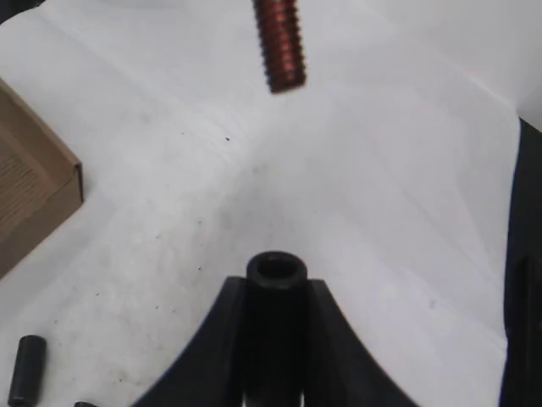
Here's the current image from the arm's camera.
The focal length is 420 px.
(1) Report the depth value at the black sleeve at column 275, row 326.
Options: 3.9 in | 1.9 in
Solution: 3.9 in
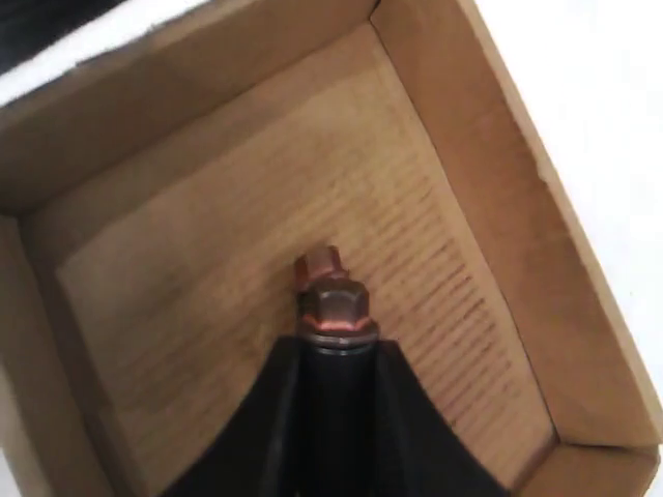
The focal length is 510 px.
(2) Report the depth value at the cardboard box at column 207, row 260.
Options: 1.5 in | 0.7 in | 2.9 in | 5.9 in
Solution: 5.9 in
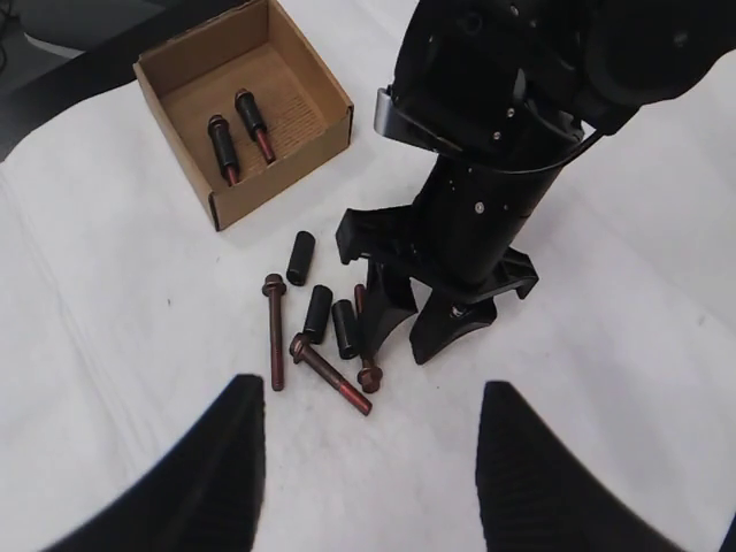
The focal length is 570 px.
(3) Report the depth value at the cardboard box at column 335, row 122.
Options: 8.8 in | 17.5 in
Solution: 17.5 in
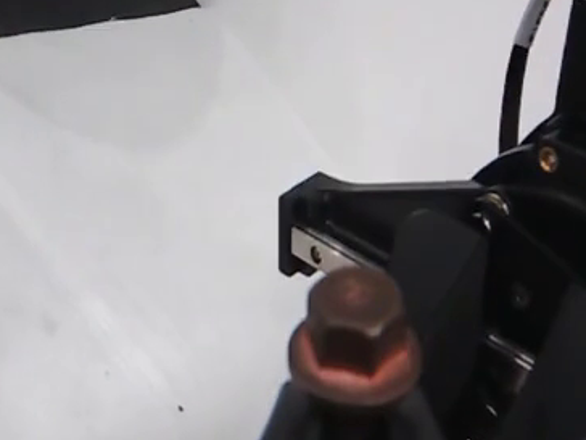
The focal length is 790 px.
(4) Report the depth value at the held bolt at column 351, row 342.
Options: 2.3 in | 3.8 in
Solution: 3.8 in
